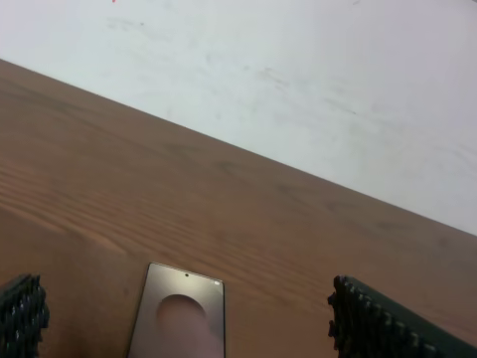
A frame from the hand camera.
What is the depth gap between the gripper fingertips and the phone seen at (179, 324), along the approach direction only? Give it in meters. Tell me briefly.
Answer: To be level with the phone seen at (179, 324), the gripper must still advance 0.119 meters.
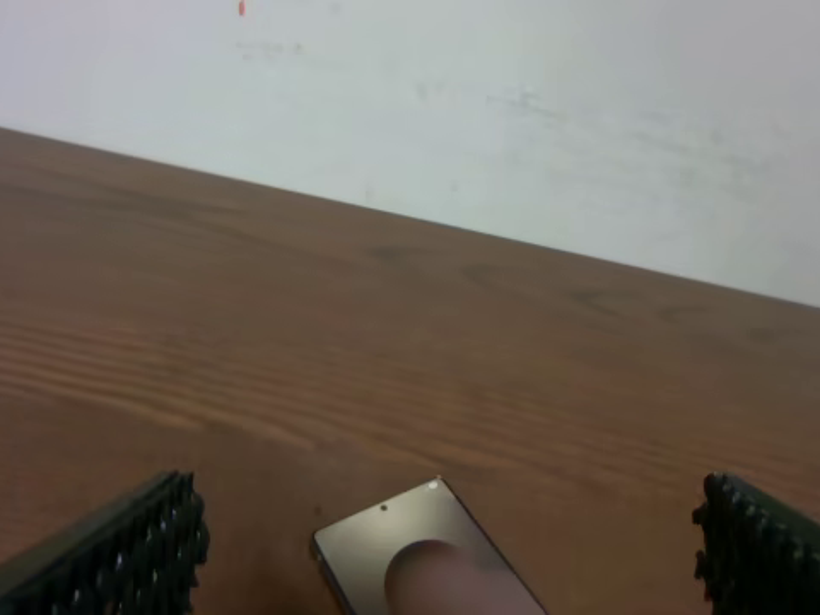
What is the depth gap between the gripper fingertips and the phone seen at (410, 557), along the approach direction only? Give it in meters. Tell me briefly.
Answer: To be level with the phone seen at (410, 557), the gripper must still advance 0.110 meters.
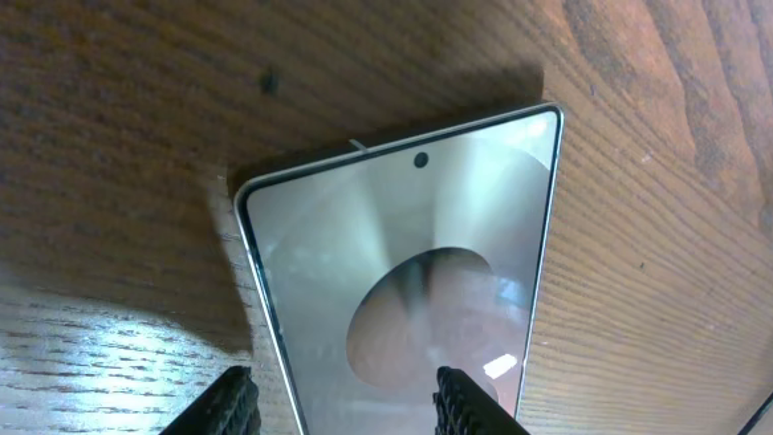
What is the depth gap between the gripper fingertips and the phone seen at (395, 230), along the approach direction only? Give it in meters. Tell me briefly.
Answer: To be level with the phone seen at (395, 230), the gripper must still advance 0.017 meters.
